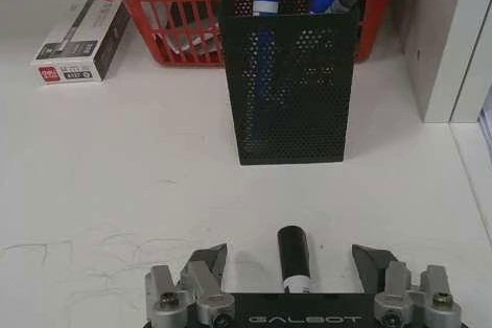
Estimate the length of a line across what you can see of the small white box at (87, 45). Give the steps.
Physical size ≈ 6.4 cm
Edge pixels: (55, 29), (113, 58)
Size in pixels = √((113 − 55)² + (58 − 29)²) = 65 px
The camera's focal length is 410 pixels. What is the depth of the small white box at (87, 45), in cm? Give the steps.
Depth = focal length × physical size / size in pixels = 410 × 6.4 / 65 = 40.4 cm
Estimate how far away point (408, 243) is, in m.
0.238
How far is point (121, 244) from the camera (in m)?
0.249
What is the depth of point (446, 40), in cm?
25.7
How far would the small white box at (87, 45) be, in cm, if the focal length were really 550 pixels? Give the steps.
Depth = focal length × physical size / size in pixels = 550 × 6.4 / 65 = 54.2 cm
